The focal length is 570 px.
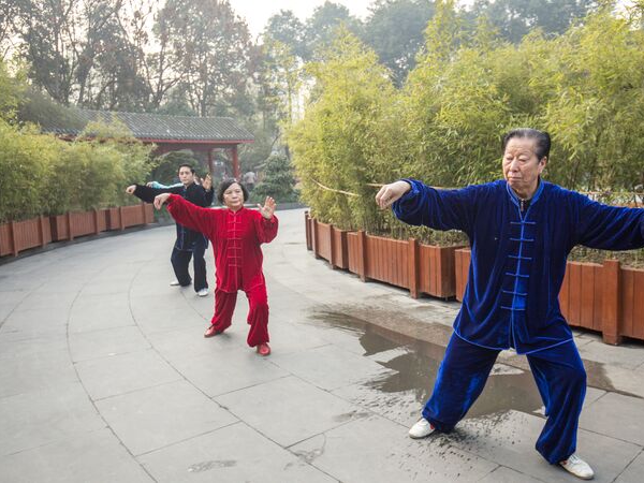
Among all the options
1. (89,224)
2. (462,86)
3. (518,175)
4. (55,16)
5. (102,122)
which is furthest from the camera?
(55,16)

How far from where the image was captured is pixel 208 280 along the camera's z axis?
7229 mm

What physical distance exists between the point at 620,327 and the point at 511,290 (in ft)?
6.69

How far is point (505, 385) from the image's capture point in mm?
3330

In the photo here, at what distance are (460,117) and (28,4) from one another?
22403 mm

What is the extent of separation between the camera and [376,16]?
1323 inches

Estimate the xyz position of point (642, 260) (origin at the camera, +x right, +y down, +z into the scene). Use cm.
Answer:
(242, 14, 425)

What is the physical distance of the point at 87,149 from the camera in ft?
41.1

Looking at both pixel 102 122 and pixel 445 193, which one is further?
pixel 102 122

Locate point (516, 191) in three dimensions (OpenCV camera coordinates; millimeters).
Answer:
(827, -212, 2406)

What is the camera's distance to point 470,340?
2.49m

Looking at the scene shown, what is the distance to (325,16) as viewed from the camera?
41795mm

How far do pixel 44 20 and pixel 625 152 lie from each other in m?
24.1

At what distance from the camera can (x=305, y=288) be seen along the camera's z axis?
21.7 ft

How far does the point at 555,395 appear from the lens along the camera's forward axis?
230 cm

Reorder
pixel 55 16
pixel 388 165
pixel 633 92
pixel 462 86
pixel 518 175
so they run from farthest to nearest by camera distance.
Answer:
1. pixel 55 16
2. pixel 388 165
3. pixel 462 86
4. pixel 633 92
5. pixel 518 175

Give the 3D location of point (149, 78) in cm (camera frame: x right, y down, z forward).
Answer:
(-815, -771, 2745)

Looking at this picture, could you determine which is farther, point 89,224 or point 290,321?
point 89,224

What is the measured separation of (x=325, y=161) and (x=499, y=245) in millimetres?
4939

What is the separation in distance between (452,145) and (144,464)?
3752 millimetres

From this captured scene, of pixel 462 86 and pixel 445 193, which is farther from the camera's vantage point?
pixel 462 86

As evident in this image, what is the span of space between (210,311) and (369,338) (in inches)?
69.3

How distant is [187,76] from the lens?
28589mm
